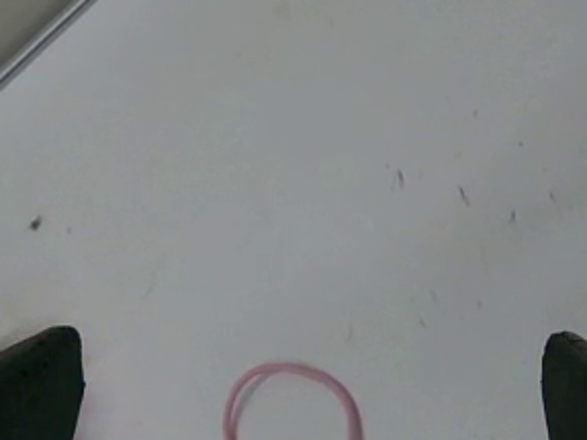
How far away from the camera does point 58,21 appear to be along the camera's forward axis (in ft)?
2.085

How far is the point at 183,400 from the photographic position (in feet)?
1.425

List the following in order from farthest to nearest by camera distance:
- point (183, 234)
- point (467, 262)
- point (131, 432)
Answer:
1. point (183, 234)
2. point (131, 432)
3. point (467, 262)

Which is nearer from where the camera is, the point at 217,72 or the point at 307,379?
the point at 307,379

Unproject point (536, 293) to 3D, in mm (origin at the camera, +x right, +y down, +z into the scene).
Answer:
(106, 32, 344)

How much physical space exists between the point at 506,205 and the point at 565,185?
0.028 meters

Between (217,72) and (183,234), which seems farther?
(217,72)

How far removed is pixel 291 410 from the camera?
1.290 feet

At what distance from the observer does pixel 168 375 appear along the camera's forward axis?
446 millimetres

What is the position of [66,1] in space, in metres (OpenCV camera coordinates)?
(-0.184, -0.178, 0.669)

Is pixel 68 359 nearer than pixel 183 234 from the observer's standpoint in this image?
Yes

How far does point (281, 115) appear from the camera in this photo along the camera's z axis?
467 millimetres

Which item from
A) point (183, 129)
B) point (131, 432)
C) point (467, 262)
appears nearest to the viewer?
point (467, 262)

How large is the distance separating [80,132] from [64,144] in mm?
16

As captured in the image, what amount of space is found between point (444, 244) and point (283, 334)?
9.6 centimetres

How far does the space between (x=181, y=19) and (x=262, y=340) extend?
0.246m

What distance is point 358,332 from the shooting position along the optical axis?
1.270 ft

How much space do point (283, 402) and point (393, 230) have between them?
0.101 metres

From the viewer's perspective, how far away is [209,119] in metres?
0.500

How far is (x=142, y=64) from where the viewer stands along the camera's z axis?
558mm

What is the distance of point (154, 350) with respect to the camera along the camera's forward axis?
1.505ft

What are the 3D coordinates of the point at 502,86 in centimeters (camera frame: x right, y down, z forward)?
(10.2, -6.5, 39.0)

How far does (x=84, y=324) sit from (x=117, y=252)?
0.048 meters
